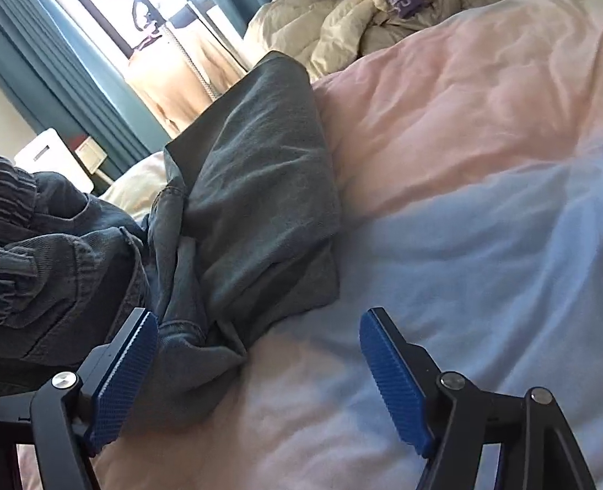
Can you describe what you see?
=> Dark grey-blue trousers lie crumpled on a bed with pink and blue bedding, with my open gripper fingers in front and a curtain and bright window behind.
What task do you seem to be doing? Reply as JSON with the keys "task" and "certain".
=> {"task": "handling or folding clothing on a bed", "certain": false}
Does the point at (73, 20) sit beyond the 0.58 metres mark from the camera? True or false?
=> true
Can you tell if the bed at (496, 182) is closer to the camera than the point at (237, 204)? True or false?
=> true
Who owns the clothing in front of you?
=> I can't tell from the photo who owns it.
